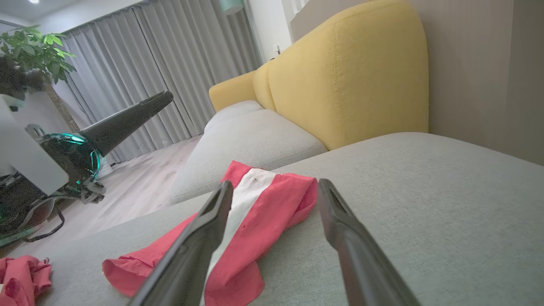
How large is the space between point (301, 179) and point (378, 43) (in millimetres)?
483

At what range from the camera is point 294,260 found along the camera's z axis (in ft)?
0.792

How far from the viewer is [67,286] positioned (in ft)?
1.050

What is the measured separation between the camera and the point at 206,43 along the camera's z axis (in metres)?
3.212

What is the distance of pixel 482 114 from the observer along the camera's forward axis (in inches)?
19.91

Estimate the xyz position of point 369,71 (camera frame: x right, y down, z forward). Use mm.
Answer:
(259, -263, 552)

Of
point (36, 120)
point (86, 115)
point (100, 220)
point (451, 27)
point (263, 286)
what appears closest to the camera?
point (263, 286)

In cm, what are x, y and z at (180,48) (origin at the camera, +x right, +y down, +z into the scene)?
(-140.7, -187.4, 317.1)

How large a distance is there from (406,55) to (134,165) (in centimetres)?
338.2

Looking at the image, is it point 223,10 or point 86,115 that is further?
point 86,115

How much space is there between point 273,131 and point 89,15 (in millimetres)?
3797

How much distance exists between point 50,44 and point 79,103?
98.0 cm

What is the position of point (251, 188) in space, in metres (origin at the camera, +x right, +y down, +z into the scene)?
(-0.027, 0.023, 0.268)

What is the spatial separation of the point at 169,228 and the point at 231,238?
209 millimetres

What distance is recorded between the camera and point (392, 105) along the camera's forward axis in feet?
1.945

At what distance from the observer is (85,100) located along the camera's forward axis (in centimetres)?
317.2

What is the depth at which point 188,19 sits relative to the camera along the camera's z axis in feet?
10.039

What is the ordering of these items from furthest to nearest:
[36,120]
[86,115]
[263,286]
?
[86,115]
[36,120]
[263,286]

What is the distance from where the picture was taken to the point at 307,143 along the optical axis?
70.7 cm

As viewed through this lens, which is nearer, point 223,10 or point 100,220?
point 100,220

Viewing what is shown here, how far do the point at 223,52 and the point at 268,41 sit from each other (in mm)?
1186

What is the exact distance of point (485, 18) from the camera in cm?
42.7

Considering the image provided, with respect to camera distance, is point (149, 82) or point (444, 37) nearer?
point (444, 37)
